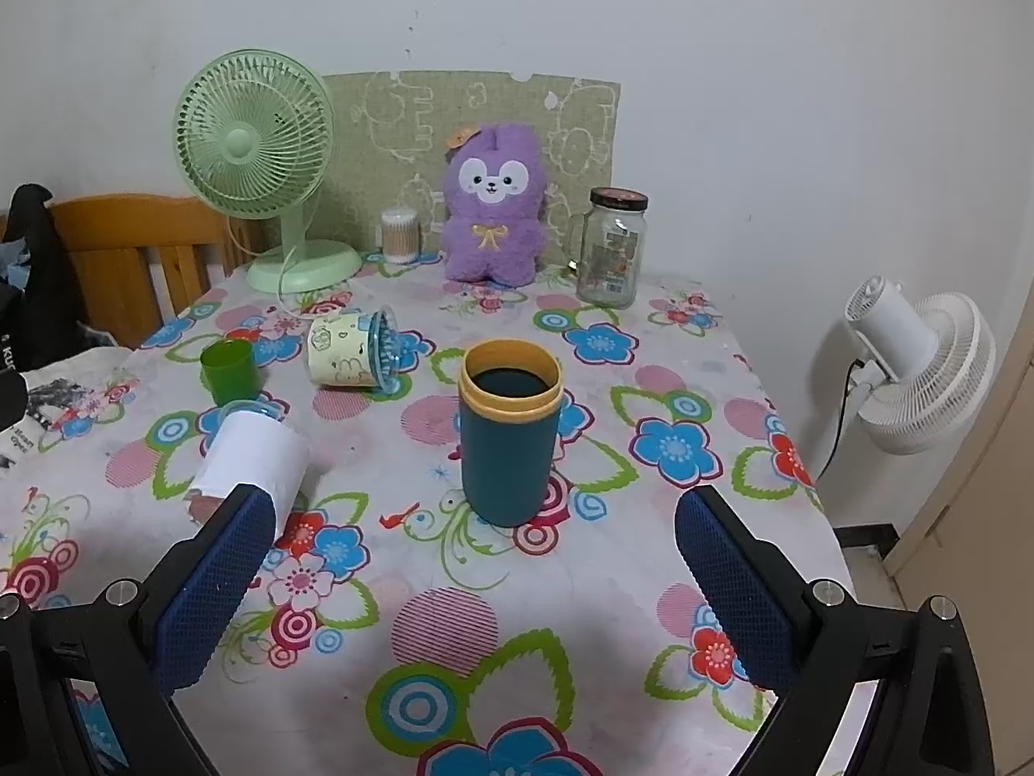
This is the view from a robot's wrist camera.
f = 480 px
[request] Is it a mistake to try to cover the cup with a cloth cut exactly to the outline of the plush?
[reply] no
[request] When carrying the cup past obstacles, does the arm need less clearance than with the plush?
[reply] yes
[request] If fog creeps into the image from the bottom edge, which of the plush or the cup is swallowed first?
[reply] the cup
